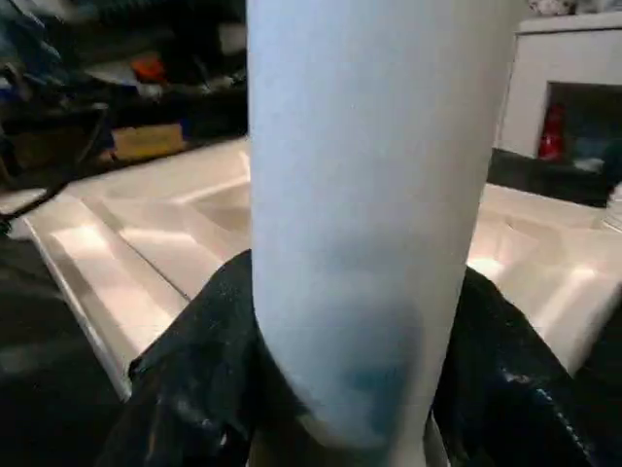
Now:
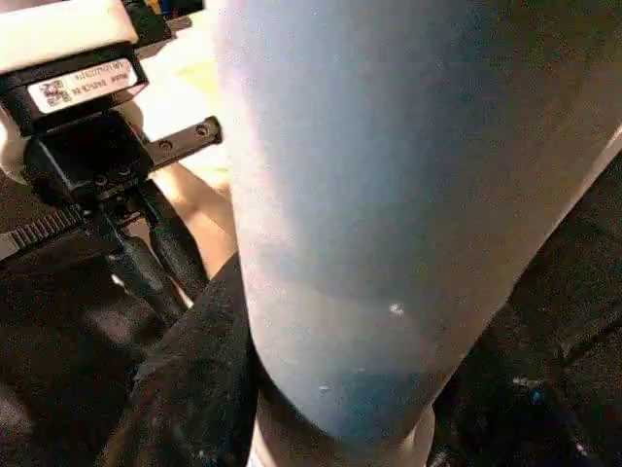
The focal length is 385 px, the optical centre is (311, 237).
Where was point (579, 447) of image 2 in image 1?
on the gripper
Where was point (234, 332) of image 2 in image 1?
on the gripper
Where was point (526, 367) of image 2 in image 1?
on the gripper
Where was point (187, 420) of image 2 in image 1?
on the gripper
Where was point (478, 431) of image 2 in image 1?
on the gripper
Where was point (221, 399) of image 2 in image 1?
on the gripper
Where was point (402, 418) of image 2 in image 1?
on the gripper
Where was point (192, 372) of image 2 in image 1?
on the gripper
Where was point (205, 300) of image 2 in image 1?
on the gripper
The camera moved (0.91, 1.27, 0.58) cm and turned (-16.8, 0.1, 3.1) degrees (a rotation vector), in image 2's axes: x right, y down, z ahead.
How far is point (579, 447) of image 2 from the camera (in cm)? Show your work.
Match in image 1: it moves with the camera, so can't triangulate
Estimated depth: about 5.6 cm
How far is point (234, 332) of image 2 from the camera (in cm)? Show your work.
Match in image 1: it moves with the camera, so can't triangulate
Estimated depth: about 7.3 cm
